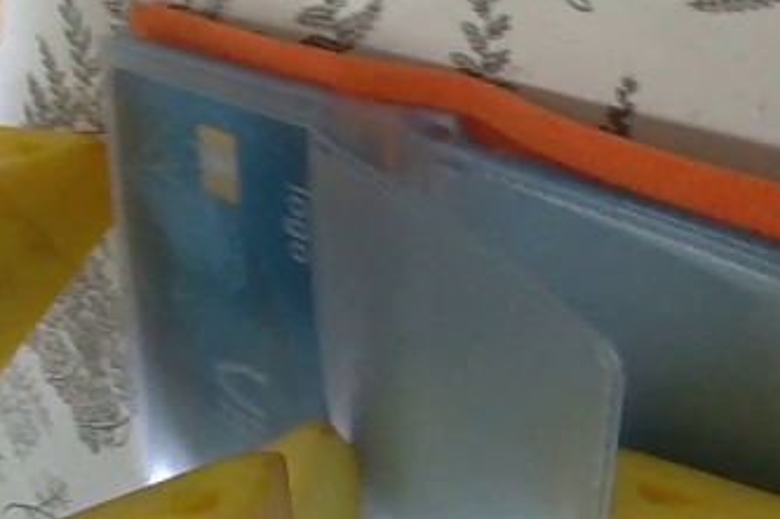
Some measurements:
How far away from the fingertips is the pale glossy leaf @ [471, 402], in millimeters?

Around 15 millimeters to the pale glossy leaf @ [471, 402].

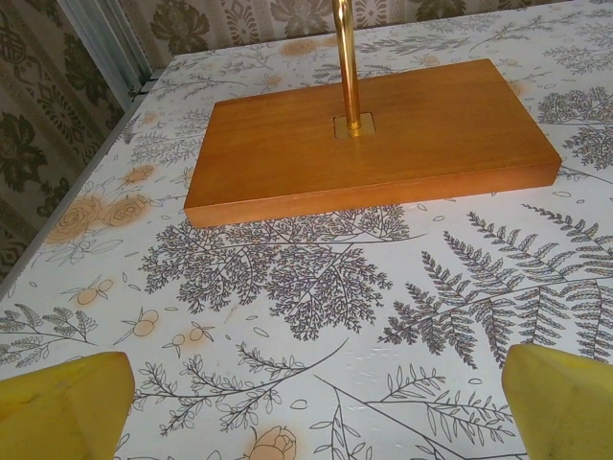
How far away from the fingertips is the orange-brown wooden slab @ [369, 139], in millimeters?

Around 171 millimeters to the orange-brown wooden slab @ [369, 139].

